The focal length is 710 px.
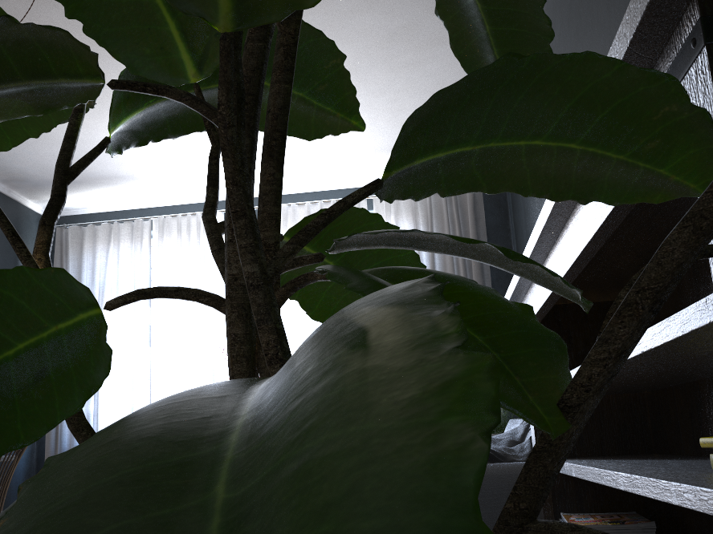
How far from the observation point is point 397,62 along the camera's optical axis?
4.47m

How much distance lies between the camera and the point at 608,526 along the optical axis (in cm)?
191

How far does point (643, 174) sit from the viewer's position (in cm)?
43

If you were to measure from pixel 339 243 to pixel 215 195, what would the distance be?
12 centimetres

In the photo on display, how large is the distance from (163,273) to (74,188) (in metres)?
1.07

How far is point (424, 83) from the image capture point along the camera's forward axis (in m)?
4.76

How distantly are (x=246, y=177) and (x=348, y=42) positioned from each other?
407 centimetres

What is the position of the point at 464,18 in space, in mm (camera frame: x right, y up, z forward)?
(91, 210, 605)

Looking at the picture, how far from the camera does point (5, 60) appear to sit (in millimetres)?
360

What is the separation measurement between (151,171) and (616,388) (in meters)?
4.73

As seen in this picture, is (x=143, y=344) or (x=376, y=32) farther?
(x=143, y=344)

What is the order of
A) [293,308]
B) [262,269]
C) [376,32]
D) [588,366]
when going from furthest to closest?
[293,308] → [376,32] → [262,269] → [588,366]

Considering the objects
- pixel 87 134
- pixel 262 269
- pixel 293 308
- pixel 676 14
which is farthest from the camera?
pixel 293 308

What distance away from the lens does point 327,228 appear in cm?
57

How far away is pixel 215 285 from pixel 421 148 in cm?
589

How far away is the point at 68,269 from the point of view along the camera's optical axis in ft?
21.1

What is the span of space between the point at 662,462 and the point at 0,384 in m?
1.69

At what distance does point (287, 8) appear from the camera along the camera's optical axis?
0.30m

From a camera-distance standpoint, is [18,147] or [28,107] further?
[18,147]

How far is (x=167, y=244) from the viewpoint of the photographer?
6277mm

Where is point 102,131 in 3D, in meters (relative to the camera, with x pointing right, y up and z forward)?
(-1.85, 0.99, 5.16)

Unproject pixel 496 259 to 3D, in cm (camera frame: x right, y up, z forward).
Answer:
(8, 0, 38)

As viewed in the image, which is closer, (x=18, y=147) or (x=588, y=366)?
(x=588, y=366)
